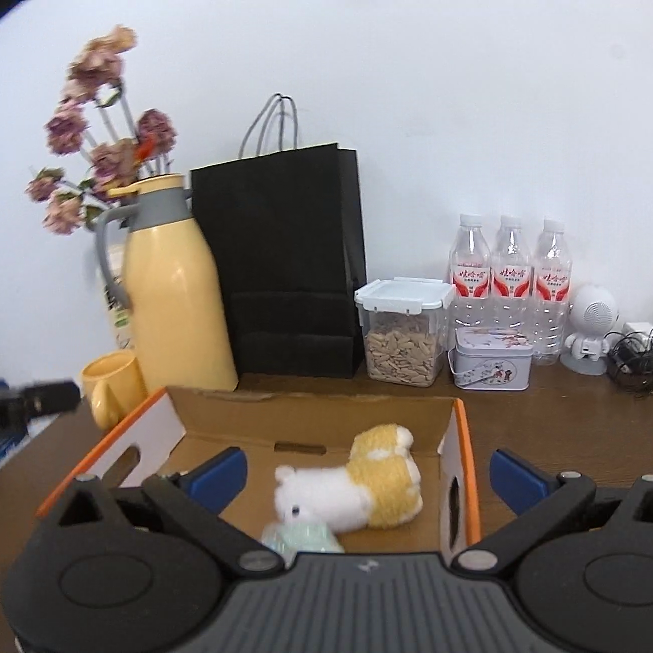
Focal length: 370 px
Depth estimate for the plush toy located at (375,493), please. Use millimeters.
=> 267 mm
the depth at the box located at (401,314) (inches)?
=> 18.5 in
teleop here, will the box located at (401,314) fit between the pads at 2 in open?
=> no
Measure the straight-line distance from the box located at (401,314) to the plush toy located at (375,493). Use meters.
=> 0.260 m
